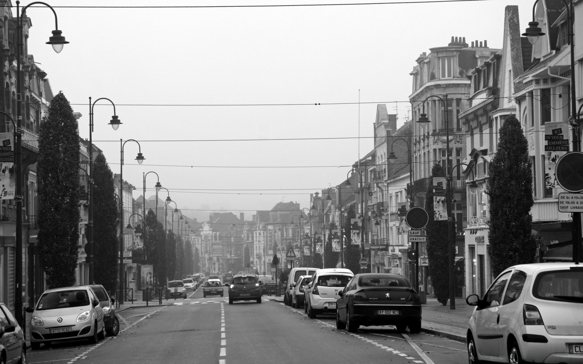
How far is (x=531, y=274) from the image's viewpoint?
10.2 meters

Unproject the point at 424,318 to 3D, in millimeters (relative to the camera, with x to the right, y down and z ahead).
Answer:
(4398, 4528, 26828)

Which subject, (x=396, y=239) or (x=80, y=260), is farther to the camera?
(x=396, y=239)

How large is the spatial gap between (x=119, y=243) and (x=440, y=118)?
2733cm

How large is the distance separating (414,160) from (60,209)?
45934 mm

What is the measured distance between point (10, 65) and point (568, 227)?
28034 millimetres

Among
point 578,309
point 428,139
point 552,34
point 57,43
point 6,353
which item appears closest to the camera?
point 578,309

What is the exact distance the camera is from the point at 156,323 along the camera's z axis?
2942cm

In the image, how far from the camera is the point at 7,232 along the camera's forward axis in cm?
3834

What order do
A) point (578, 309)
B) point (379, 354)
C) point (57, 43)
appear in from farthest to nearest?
point (57, 43), point (379, 354), point (578, 309)

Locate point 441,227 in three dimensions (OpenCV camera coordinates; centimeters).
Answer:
(749, 230, 4066)

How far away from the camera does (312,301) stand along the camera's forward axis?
91.4 ft

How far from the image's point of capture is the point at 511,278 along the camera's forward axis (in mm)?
11086

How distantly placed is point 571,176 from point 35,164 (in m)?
37.3

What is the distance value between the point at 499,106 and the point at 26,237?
2686cm

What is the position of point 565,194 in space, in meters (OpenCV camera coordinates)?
(5.36, 0.25, 15.88)

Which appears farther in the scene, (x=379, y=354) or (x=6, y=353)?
(x=379, y=354)

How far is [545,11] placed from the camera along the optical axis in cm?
3691

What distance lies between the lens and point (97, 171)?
50.8m

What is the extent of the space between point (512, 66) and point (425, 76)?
2531 centimetres

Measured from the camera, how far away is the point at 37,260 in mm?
46219

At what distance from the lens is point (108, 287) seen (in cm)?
4919

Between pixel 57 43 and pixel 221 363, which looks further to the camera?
pixel 57 43
